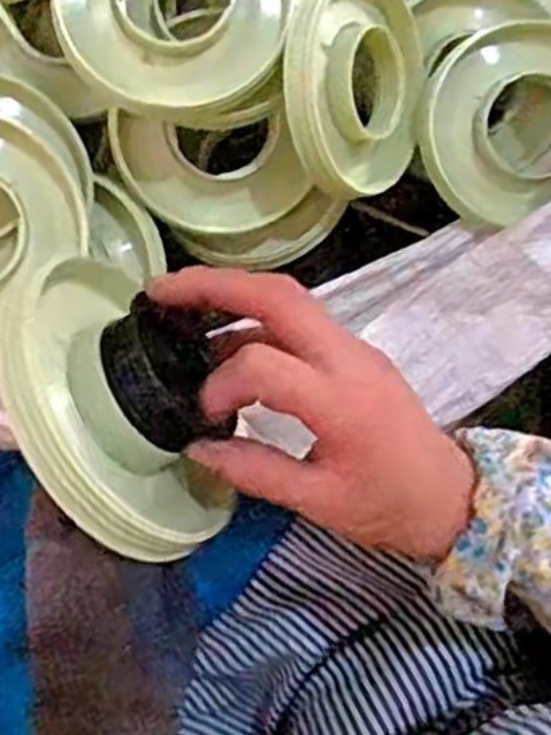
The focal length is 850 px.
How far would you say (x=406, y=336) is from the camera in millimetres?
506

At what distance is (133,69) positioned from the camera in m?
0.445

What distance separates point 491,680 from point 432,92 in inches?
13.28

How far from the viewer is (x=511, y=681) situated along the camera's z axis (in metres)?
0.439

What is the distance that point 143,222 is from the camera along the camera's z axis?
49.3 cm

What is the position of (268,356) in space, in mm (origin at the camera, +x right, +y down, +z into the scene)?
(-3, -4, 313)

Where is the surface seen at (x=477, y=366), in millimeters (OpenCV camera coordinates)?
(113, -2, 491)

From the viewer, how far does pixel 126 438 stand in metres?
0.323

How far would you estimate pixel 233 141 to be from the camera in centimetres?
59.7

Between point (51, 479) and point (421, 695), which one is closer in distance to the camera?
point (51, 479)

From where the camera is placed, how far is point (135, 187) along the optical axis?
0.491 m

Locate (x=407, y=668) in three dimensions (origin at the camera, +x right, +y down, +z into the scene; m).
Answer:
(0.065, 0.149, 0.445)

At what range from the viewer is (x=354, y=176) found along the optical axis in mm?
503

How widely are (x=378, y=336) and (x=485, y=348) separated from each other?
6.1cm

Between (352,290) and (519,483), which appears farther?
(352,290)

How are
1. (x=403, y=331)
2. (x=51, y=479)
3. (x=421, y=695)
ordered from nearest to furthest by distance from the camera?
(x=51, y=479)
(x=421, y=695)
(x=403, y=331)

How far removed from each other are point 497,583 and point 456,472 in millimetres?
45

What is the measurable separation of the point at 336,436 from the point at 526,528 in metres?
0.089

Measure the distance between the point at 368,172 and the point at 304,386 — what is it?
0.781ft

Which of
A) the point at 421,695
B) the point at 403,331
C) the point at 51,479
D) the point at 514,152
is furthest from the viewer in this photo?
the point at 514,152

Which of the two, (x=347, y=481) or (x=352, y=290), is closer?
(x=347, y=481)

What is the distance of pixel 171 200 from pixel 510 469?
10.25 inches

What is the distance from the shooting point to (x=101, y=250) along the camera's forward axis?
1.640 feet
